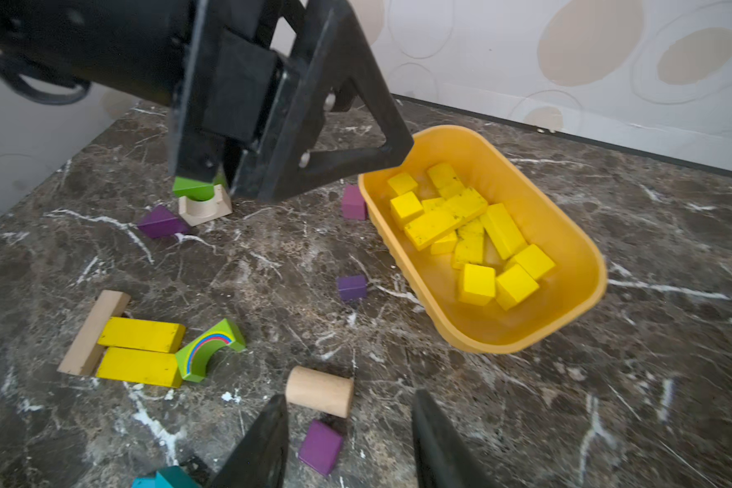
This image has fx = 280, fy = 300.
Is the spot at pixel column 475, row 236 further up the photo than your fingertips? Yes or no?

Yes.

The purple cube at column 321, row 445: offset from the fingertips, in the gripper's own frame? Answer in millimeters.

In the end effector's own frame, reaching the purple cube at column 321, row 445 takes a move of 24 mm to the left, 157 mm down and 77 mm forward.

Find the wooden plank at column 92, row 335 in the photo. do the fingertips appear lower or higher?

The fingertips are lower in the photo.

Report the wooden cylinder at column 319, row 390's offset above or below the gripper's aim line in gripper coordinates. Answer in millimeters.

Shift 136 mm down.

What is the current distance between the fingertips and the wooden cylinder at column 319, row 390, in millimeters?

It's 178 mm.

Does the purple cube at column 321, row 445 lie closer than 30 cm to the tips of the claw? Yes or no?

yes

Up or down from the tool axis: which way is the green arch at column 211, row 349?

To aim directly at the green arch at column 211, row 349, the end effector must shift, in its own frame, down.

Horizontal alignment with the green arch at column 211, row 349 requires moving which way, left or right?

It's left for the green arch at column 211, row 349.

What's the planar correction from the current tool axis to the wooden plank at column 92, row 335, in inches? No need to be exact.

Go 12 in to the left and 5 in down.

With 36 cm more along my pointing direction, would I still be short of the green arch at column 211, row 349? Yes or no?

no

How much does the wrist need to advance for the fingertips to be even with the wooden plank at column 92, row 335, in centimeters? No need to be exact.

The wooden plank at column 92, row 335: 18 cm.

